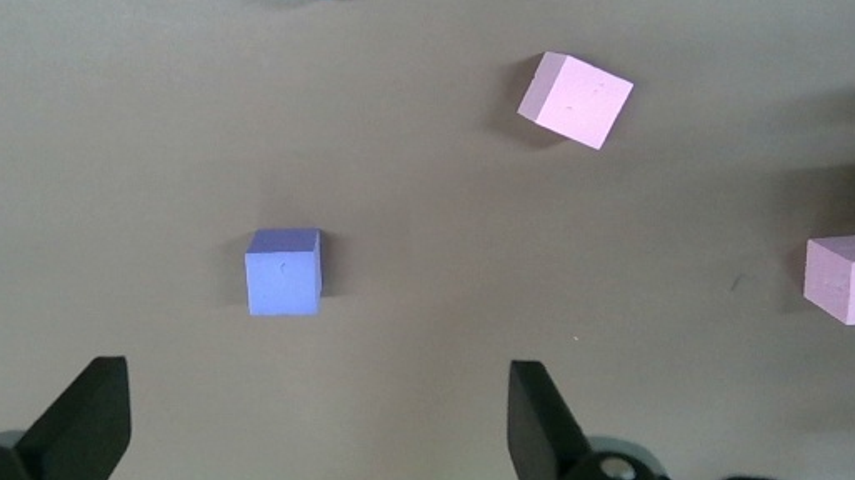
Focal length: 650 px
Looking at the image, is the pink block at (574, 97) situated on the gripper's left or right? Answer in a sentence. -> With respect to the fingers, the pink block at (574, 97) is located on the right.
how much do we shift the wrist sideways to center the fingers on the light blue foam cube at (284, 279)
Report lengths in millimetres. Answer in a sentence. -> The left-right offset of the light blue foam cube at (284, 279) with respect to the end effector is 56 mm to the left.
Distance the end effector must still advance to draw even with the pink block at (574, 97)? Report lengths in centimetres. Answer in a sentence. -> Only counting the approach direction, the pink block at (574, 97) is forward of the fingertip plane by 36.6 cm.
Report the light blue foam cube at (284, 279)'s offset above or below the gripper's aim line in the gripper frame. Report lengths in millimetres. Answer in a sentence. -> In gripper coordinates, the vertical correction needed to align with the light blue foam cube at (284, 279) is 82 mm down.
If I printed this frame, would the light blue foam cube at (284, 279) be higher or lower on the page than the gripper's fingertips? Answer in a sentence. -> The light blue foam cube at (284, 279) is higher in the frame.
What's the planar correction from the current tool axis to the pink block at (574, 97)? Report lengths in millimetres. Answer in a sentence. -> The sideways and vertical offset from the gripper's axis to the pink block at (574, 97) is 184 mm to the right and 76 mm up.
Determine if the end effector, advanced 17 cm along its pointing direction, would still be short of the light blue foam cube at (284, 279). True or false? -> true
